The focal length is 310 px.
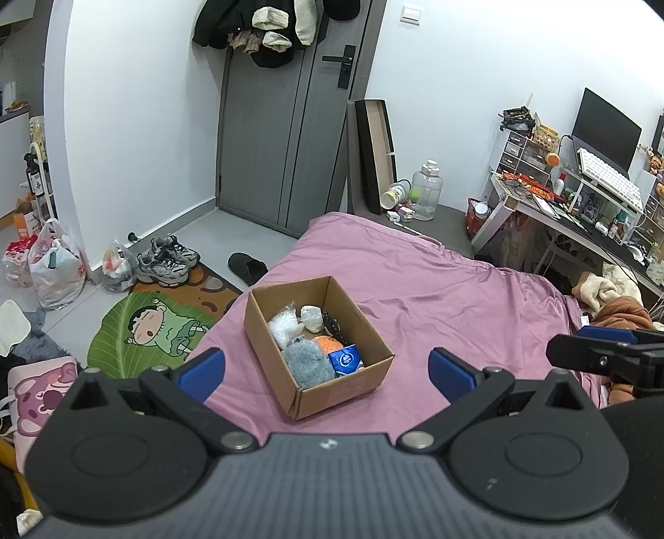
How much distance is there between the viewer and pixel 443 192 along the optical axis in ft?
4.309

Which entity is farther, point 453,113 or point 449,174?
point 449,174

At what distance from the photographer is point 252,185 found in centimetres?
168.8

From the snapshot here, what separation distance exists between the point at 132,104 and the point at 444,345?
141.3cm

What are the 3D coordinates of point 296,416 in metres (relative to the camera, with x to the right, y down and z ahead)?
(-0.045, 0.199, 0.408)

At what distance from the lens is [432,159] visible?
4.132 ft

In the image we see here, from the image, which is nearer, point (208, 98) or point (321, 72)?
point (321, 72)

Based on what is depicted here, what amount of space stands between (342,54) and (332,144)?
1.491 ft

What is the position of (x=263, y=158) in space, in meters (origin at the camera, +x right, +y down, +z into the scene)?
(-0.346, -0.642, 1.569)

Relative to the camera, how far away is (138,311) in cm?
107.7

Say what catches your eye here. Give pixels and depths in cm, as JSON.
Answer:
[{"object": "grey door", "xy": [286, 124], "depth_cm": 141.8}, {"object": "pink bedsheet", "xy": [436, 290], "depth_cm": 73.0}, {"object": "cluttered desk", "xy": [581, 207], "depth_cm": 91.4}, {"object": "grey plush toy", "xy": [307, 363], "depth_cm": 41.2}, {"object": "cartoon mat", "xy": [153, 327], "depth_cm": 103.9}, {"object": "open cardboard box", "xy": [344, 383], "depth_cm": 40.4}]

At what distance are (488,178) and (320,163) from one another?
2.642 feet

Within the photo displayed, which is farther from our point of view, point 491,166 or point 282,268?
point 491,166

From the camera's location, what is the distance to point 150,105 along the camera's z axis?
1050 millimetres

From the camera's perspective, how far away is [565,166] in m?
0.933

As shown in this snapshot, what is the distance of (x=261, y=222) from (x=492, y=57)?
4.930 ft

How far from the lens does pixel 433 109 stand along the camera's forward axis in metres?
1.135

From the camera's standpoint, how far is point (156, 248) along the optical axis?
121.0 cm
